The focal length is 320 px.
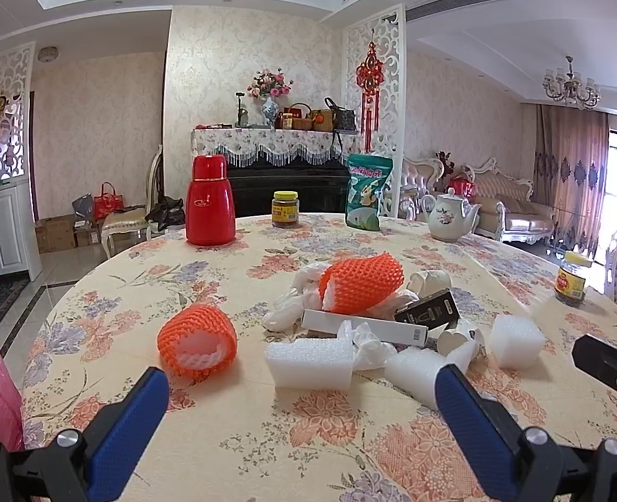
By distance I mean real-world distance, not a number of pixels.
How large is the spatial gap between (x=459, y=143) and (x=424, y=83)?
101.1 centimetres

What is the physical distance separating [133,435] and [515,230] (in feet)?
14.888

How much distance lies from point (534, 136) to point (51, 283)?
7228mm

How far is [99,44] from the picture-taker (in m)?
2.531

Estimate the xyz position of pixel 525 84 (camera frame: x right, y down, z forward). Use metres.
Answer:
(3.498, -2.782, 3.814)

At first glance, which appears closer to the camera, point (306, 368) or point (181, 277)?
point (306, 368)

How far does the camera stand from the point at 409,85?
3.513 metres

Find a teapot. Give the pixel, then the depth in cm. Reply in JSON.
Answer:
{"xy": [450, 218], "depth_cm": 93.2}

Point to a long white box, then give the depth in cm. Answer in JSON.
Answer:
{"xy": [364, 326], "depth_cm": 38.5}

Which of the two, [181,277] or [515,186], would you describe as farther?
[515,186]

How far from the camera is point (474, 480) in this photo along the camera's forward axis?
7.65 inches

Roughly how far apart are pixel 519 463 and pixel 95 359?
0.432 m

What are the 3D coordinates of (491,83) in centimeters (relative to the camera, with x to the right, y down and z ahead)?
(287.0, -271.3, 400.2)

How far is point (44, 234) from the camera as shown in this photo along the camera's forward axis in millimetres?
2963

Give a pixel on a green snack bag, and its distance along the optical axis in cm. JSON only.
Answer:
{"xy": [367, 192], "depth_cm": 100.9}

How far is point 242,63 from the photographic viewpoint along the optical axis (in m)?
2.633

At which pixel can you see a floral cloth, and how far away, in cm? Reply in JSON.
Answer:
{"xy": [304, 483], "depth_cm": 20.4}

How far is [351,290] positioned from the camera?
0.412 meters

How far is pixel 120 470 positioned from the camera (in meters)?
0.062

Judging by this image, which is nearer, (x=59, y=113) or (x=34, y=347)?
(x=34, y=347)

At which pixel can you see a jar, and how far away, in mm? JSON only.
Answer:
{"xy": [285, 208], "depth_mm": 1003}

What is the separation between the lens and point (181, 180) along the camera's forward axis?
2.671 metres

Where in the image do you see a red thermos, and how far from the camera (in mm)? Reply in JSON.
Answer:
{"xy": [209, 199], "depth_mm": 788}
